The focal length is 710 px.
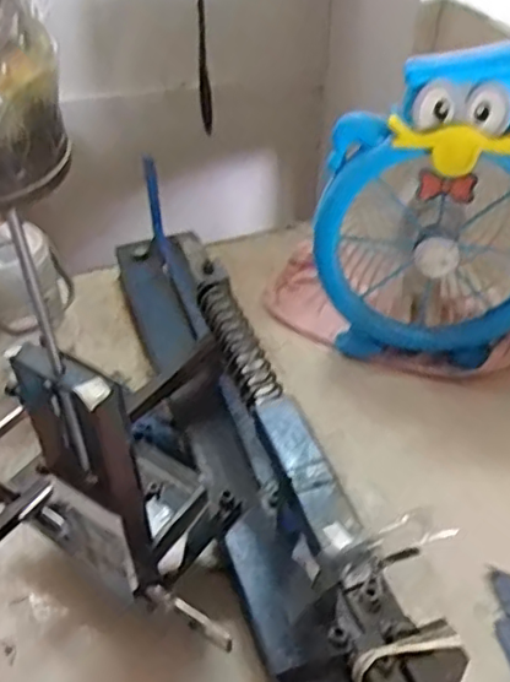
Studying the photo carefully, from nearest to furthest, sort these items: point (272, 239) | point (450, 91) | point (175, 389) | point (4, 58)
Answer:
1. point (4, 58)
2. point (450, 91)
3. point (175, 389)
4. point (272, 239)

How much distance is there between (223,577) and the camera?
1.922 ft

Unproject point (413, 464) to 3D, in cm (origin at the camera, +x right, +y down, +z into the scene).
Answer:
(14.4, 11.3, 64.2)

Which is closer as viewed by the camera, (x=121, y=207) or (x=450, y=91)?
(x=450, y=91)

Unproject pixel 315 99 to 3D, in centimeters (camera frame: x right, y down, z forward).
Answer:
(10.7, -42.3, 127.2)

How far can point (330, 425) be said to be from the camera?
68.5cm

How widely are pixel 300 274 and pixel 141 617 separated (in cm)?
45.3

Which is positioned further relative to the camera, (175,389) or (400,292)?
(400,292)

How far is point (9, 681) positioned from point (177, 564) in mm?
157

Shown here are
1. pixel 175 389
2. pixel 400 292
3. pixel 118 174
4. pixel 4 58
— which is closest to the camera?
pixel 4 58

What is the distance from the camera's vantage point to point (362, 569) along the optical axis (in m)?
0.399

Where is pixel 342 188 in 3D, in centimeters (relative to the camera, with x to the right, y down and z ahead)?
(8.1, -14.1, 66.5)

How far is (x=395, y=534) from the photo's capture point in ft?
1.325

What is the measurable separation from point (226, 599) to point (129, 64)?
35.24 inches

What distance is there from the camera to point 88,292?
870mm

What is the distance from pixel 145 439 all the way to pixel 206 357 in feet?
0.315

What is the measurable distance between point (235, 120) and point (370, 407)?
0.694m

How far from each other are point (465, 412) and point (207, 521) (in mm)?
302

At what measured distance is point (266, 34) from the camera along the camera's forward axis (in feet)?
3.664

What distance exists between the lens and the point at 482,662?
0.510 meters

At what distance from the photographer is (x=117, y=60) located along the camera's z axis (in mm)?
1137

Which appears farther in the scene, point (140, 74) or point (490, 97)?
point (140, 74)

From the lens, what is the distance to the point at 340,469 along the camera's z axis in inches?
25.16
